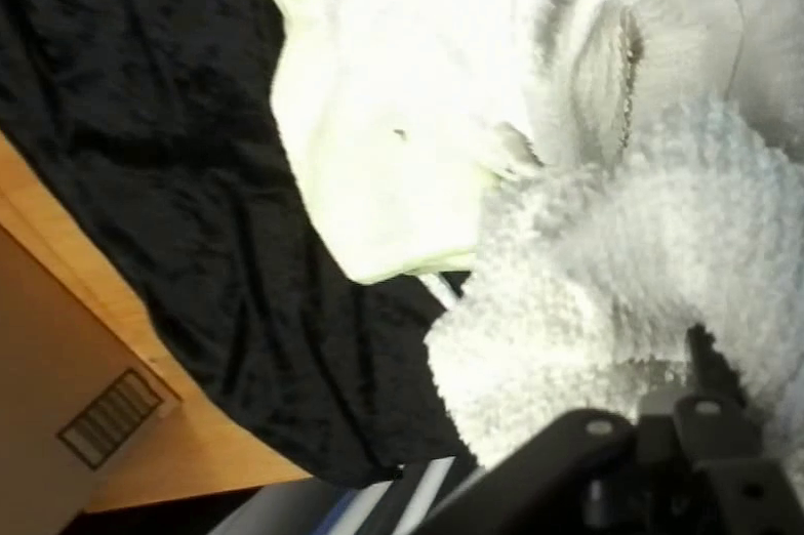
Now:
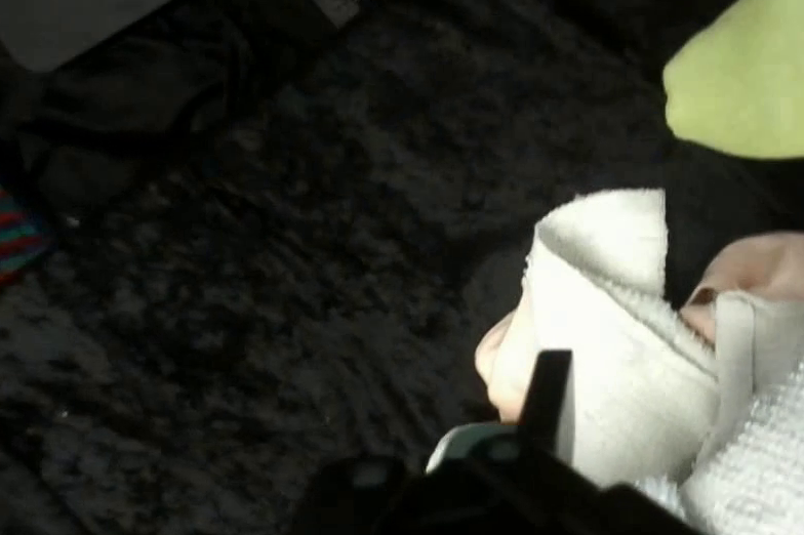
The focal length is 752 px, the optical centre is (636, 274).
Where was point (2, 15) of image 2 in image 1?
out of view
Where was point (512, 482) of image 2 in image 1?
on the gripper
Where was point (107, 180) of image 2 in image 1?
out of view
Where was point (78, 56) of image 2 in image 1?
out of view
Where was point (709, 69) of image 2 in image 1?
out of view
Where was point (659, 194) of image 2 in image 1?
out of view
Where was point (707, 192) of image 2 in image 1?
out of view
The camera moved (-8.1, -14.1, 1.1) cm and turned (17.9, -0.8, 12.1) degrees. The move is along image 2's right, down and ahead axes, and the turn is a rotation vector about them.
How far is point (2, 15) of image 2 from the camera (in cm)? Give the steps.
Same point in image 1: out of view, so can't triangulate
Depth by eye ≈ 43.5 cm
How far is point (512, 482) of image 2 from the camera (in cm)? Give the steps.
Same point in image 1: it moves with the camera, so can't triangulate
Depth by eye ≈ 10.8 cm
